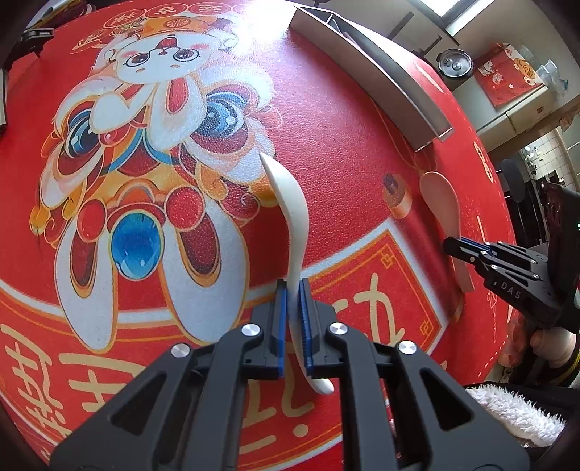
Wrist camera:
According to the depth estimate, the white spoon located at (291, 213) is 11.2 cm from the camera.
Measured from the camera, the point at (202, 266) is 11.8 cm away.
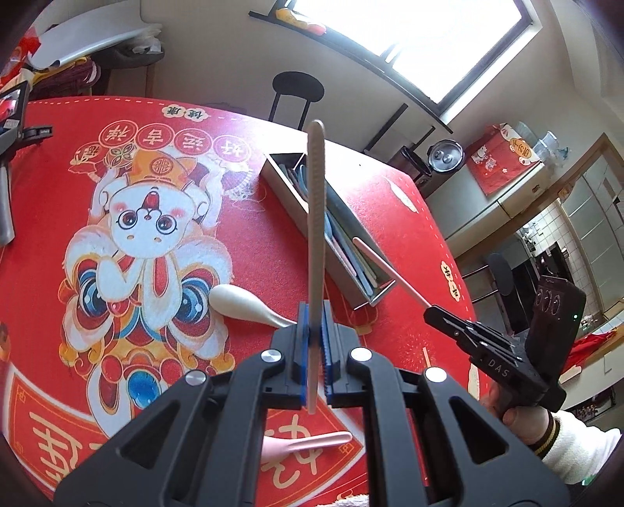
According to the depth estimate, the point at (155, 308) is 20.7 cm from the camera.
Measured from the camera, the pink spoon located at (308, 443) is 20.1 cm away.
